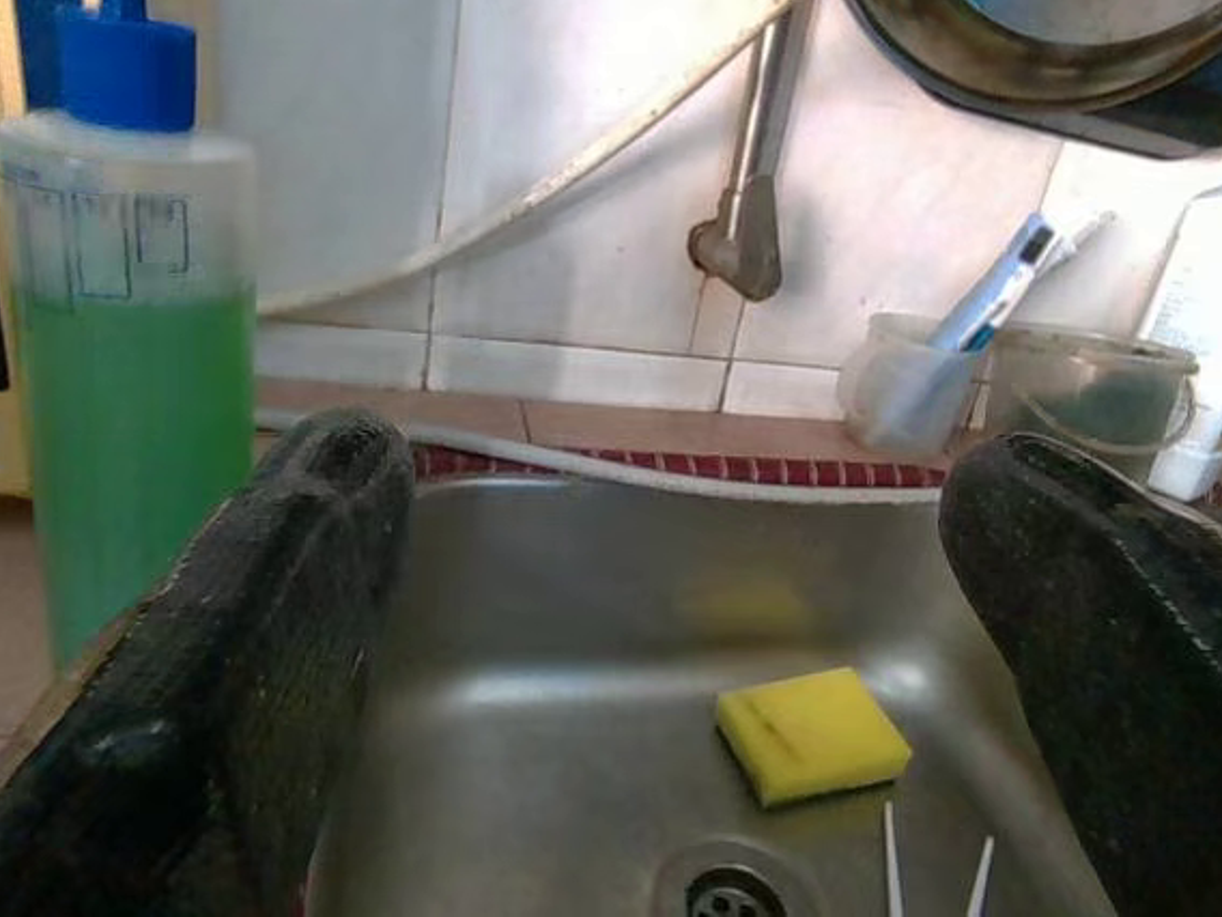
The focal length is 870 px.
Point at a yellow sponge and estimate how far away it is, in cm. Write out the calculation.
Pixel: (810, 735)
Edges: (801, 676), (825, 790)
Span in pixels = sqrt((825 - 801)^2 + (790 - 676)^2) = 116 px
True span ≈ 6.9 cm
Depth = focal length * true span / span in pixels = 870 * 6.9 / 116 = 51.8 cm
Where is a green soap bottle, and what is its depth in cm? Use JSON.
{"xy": [130, 201], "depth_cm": 21.1}
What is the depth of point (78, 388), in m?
0.224
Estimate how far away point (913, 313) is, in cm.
57.5
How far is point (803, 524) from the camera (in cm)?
51.0
